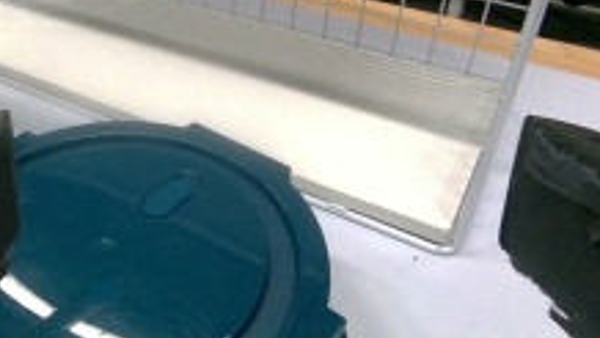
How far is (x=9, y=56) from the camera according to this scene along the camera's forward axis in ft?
1.283

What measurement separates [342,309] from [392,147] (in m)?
0.113

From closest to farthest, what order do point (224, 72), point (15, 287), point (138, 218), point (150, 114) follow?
point (15, 287)
point (138, 218)
point (150, 114)
point (224, 72)

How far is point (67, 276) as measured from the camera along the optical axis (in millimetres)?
185

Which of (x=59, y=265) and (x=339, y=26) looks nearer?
(x=59, y=265)

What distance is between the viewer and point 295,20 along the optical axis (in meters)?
0.474

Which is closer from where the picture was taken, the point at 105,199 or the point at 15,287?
the point at 15,287

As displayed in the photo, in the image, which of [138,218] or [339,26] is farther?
[339,26]

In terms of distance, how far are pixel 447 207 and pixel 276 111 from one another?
0.115m

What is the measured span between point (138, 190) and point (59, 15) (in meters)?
0.292

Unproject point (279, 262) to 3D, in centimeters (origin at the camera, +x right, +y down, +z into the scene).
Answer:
(-0.8, 3.1, 20.4)

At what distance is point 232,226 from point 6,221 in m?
0.127

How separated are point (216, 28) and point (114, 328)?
31.7 cm

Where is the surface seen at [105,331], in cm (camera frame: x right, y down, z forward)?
(-5.7, 4.8, 17.2)

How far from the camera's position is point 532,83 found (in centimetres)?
44.9

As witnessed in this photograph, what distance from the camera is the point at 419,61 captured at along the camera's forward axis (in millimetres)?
438

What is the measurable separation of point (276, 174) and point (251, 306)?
0.210 feet

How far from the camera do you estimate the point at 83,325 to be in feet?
0.566

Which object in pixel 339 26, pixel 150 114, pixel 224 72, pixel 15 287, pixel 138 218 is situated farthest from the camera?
pixel 339 26

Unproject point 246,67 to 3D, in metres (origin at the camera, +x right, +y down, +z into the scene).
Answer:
(-0.038, -0.070, 0.408)

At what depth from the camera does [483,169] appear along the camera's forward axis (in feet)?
1.026

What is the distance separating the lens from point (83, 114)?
0.369 m

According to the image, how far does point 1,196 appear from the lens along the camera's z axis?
0.083 m
